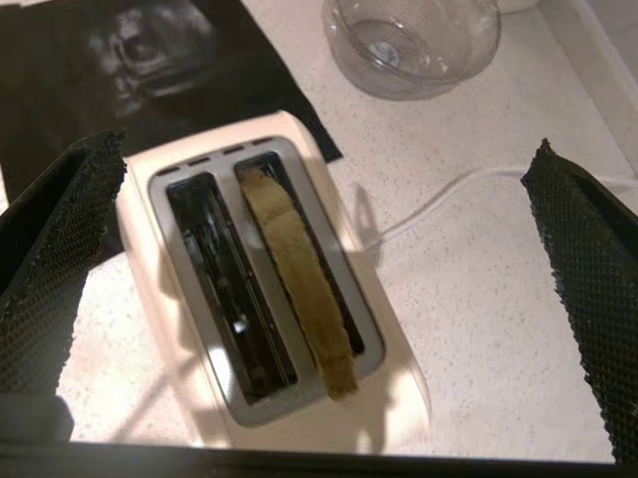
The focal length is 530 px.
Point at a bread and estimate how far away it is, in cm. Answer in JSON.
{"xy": [296, 274], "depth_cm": 23.7}
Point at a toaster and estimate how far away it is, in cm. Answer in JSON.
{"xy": [274, 346], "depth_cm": 25.7}
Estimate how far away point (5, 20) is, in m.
0.475
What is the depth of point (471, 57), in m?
0.509
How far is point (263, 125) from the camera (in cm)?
29.1
